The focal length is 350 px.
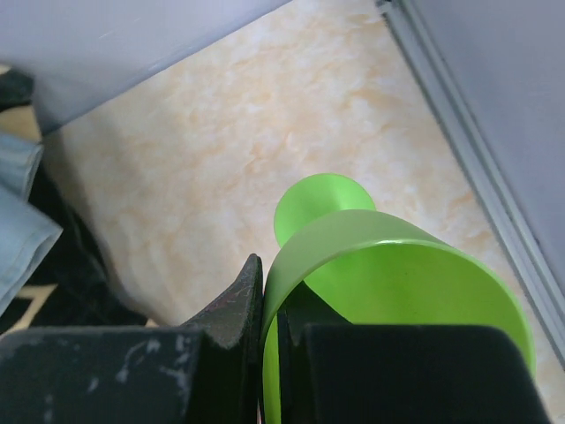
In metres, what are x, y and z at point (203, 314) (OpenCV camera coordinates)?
(-0.019, 0.024, 0.085)

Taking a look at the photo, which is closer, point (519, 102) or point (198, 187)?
point (519, 102)

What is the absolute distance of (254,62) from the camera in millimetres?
459

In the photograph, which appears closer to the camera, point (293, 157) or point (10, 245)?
point (10, 245)

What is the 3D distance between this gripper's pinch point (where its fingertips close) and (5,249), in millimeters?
284

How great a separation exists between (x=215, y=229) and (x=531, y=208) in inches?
16.25

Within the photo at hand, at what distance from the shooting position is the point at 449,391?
0.100 ft

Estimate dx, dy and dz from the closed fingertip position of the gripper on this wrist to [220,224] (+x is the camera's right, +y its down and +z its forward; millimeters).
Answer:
(-79, -7, 312)

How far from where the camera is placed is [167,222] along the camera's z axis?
46.8 cm

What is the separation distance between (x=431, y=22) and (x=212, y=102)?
0.313 meters

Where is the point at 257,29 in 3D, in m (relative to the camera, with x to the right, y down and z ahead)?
(-0.033, -0.247, 0.459)

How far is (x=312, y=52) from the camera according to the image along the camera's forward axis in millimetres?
451

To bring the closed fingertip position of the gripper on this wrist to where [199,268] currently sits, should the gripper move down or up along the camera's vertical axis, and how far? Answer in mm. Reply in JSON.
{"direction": "down", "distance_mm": 51}

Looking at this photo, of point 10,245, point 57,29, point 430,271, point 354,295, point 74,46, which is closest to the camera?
point 430,271

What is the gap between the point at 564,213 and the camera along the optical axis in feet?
1.281

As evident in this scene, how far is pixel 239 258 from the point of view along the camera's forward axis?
45.8cm

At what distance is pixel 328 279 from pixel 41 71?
426mm

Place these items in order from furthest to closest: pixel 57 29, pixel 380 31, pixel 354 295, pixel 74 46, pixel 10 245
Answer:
1. pixel 380 31
2. pixel 74 46
3. pixel 57 29
4. pixel 10 245
5. pixel 354 295

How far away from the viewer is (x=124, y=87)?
0.479 meters

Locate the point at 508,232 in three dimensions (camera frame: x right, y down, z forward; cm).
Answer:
(28.6, 2.3, 43.4)

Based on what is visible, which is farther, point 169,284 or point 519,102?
point 169,284

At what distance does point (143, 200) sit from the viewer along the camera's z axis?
473mm

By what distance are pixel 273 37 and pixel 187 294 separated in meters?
0.361

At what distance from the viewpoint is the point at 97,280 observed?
0.407 meters

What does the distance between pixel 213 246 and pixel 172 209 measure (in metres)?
0.075

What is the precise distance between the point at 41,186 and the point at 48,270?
94 mm

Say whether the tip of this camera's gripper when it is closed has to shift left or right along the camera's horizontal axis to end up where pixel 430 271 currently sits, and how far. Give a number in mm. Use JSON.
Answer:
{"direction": "right", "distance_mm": 64}
